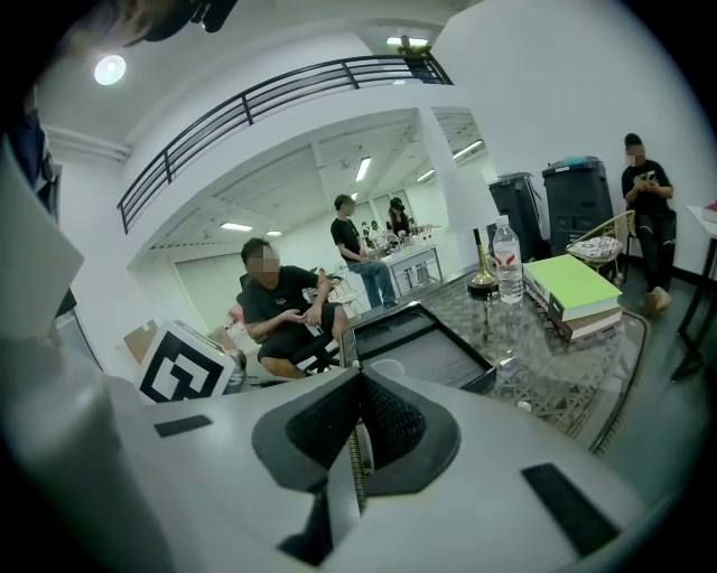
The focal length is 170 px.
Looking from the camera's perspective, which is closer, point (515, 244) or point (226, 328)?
point (515, 244)

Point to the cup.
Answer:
(387, 368)

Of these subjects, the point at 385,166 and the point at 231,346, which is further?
the point at 385,166

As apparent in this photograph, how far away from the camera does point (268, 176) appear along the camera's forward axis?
2409mm

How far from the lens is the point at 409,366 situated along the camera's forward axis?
331 mm

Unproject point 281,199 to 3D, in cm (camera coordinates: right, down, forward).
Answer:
(-181.7, -200.3, 348.4)

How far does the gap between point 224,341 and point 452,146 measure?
23.522ft

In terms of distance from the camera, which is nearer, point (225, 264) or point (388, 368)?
point (388, 368)

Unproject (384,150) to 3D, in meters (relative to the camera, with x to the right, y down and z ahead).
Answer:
(0.539, -2.948, 3.089)

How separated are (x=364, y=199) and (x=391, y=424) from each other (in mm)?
6526

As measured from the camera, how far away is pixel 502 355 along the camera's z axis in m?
0.259

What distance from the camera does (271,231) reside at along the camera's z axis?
4921 millimetres

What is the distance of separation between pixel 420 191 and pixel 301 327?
20.431 feet

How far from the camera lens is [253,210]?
335.4 centimetres

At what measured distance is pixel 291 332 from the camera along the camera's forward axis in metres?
0.978

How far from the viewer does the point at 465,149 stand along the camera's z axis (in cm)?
324.6

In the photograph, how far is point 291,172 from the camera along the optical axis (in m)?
2.639

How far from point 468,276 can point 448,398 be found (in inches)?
26.12
